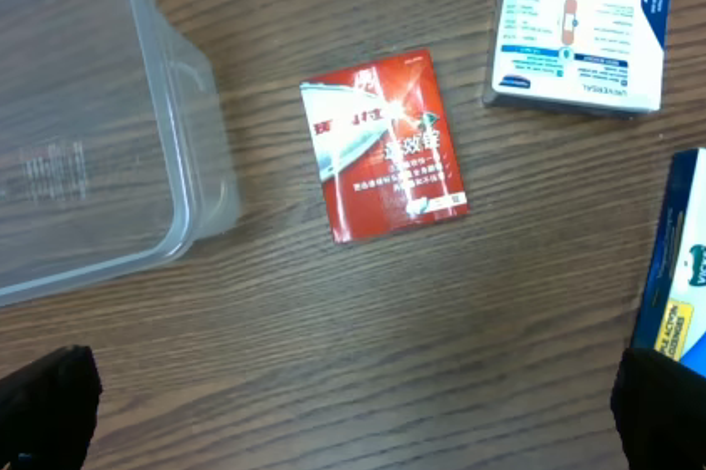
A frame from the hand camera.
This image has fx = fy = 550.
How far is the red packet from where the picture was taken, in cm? 27.8
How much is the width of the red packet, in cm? 6.7
